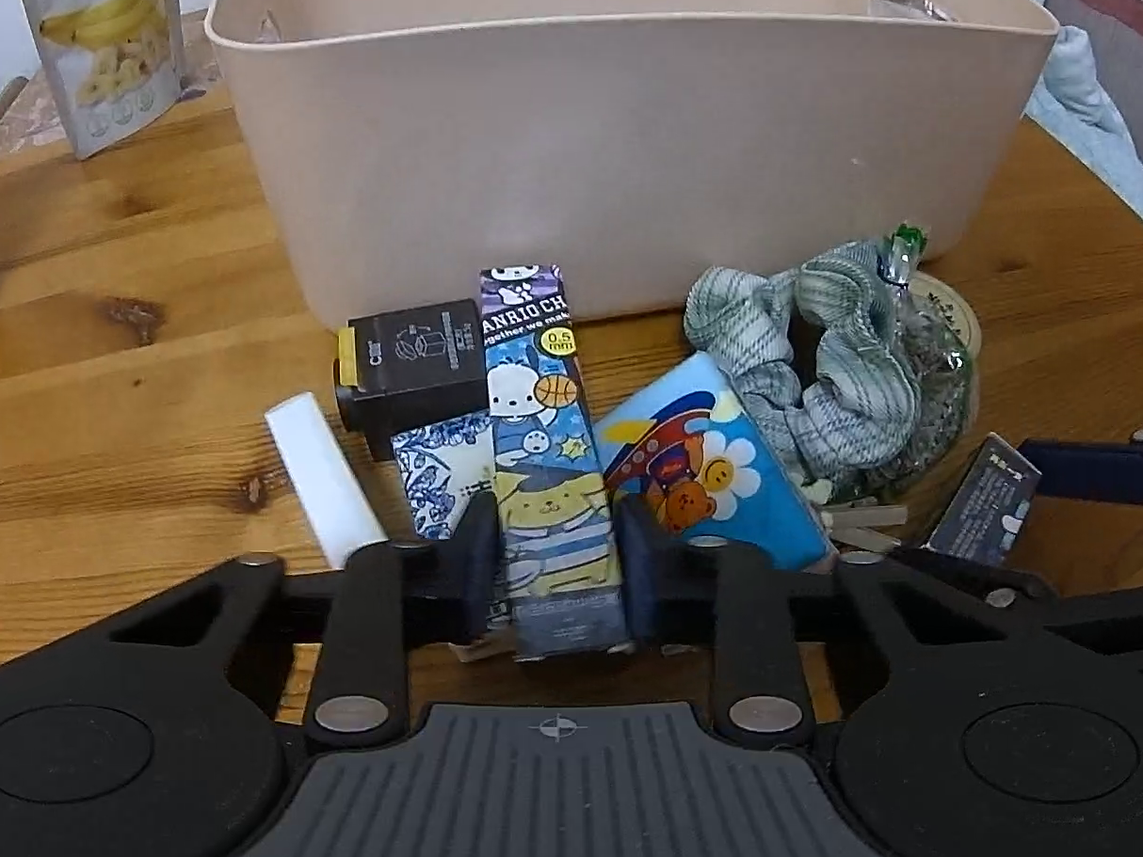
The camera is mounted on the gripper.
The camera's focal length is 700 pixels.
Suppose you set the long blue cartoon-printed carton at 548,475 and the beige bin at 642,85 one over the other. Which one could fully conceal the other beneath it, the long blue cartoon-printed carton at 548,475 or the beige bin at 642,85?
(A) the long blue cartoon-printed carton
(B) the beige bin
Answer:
B
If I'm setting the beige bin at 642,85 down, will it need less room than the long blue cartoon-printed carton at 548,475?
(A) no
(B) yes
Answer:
A
